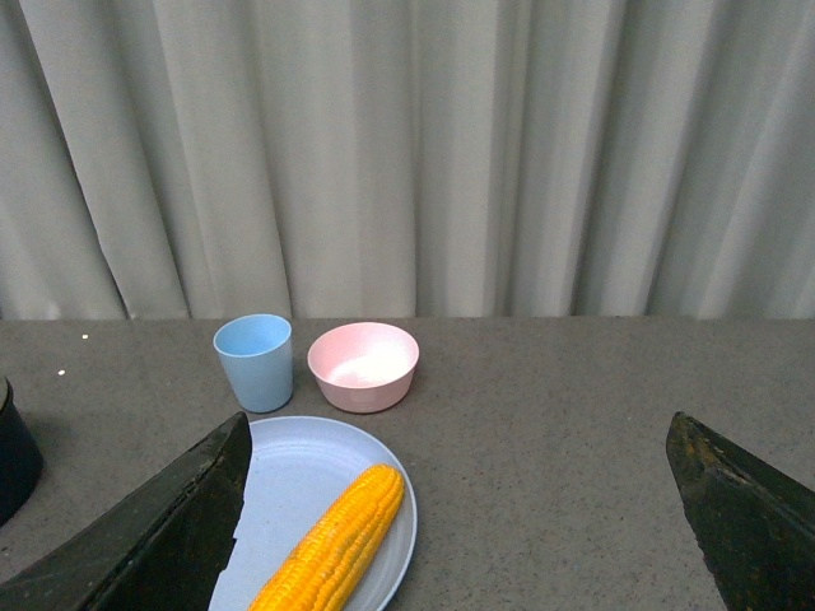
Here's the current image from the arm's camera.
What is the depth gap between the gripper fingertips and the plate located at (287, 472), along the approach direction only?
A. 24.8 cm
B. 14.5 cm
-> A.
In end-effector terms, how much left/right and up/down until the tool tip points at the plate?
A. 11.9 cm left and 28.7 cm up
B. 11.9 cm left and 28.7 cm down
C. 11.9 cm right and 28.7 cm down
D. 11.9 cm right and 28.7 cm up
-> B.
Quick check: fingertips to the cup, along the approach axis, how far?
A. 15.7 cm
B. 33.0 cm
C. 3.5 cm
D. 7.5 cm
-> B.
In the robot's wrist image, does the tool tip move up or down to aim at the corn?
A. down
B. up
-> A.
right shift needed to reach the cup?
A. No
B. Yes
-> A.
